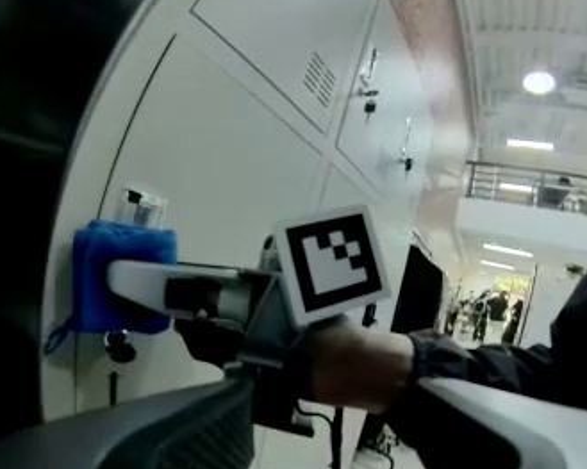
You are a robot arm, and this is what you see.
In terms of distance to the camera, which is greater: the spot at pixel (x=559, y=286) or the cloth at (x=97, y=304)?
spot at pixel (x=559, y=286)
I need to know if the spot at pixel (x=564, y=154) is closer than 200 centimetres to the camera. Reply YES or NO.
NO.
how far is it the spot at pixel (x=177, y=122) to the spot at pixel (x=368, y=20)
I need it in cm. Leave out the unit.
45.3
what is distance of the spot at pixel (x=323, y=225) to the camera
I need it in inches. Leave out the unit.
6.3
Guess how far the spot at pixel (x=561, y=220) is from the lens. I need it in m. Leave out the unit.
2.899
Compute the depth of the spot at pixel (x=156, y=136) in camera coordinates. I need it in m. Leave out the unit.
0.214
